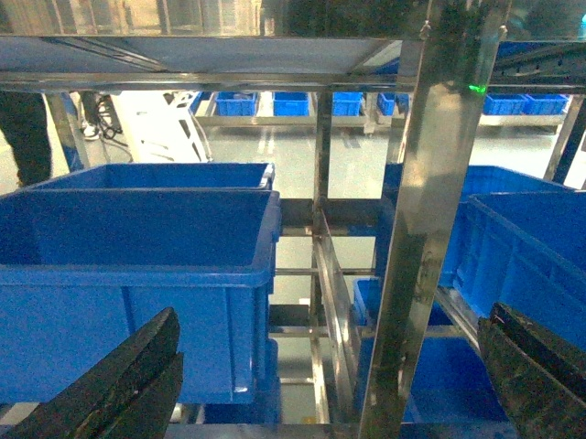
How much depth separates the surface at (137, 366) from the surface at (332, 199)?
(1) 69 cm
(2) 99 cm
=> 2
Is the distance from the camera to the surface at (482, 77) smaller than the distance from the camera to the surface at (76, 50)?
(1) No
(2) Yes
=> 2
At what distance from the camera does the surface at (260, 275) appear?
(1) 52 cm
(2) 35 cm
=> 2
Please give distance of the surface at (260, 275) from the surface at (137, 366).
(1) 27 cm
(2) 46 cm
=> 1
